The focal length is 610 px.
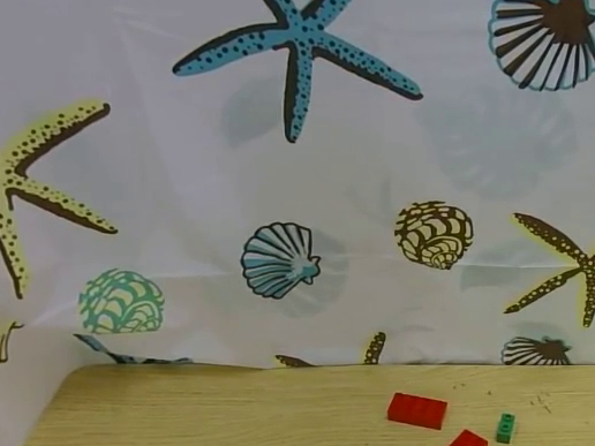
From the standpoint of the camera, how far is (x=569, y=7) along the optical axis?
470mm

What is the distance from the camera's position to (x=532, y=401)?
67.6 cm

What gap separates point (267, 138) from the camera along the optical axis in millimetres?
609

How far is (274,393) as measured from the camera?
29.82 inches

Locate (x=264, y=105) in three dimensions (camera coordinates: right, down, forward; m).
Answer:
(-0.025, -0.115, 0.588)

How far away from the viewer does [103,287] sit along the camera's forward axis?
687 mm

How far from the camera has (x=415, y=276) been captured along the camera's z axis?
26.69 inches

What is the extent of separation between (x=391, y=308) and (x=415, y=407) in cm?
13.2

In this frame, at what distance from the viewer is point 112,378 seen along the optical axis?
817 millimetres

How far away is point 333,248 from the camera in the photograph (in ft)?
2.245

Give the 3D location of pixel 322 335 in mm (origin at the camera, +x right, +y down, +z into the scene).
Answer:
(29, 152, 756)

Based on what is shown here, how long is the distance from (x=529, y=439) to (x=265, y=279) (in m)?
0.356

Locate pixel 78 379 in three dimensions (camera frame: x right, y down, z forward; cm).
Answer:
(-25.8, 21.4, 82.6)

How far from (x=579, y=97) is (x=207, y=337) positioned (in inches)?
20.53

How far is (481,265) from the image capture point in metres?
0.642

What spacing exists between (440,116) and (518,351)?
0.366 metres
